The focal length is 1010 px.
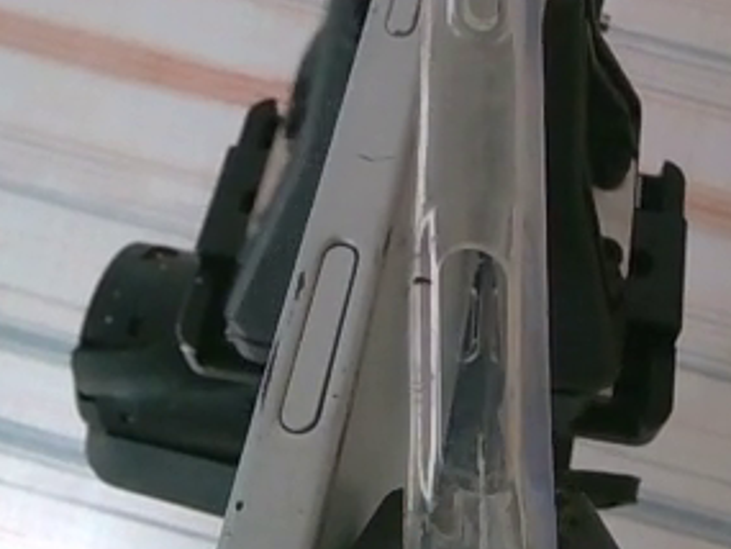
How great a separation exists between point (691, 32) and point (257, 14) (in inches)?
13.21

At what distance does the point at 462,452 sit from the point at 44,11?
0.801m

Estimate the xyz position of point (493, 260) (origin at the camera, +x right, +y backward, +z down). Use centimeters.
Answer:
(1.1, -8.6, -0.1)

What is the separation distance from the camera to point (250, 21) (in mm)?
787

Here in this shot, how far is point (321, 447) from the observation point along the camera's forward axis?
0.323 ft

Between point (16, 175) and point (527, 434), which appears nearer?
point (527, 434)

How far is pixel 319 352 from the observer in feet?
0.341

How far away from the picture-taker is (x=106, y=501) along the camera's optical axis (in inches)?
30.77

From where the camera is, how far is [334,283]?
0.354 ft

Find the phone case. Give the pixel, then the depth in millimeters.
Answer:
(486,80), 93 millimeters

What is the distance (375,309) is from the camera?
105 millimetres

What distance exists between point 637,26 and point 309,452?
0.715 meters

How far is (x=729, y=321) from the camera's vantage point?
732 millimetres

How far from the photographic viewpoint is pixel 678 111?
743 mm

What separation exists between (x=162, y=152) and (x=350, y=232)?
0.702 meters

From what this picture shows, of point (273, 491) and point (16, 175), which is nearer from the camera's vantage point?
point (273, 491)

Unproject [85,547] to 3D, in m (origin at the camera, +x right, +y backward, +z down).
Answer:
(-0.203, -0.782, 0.199)
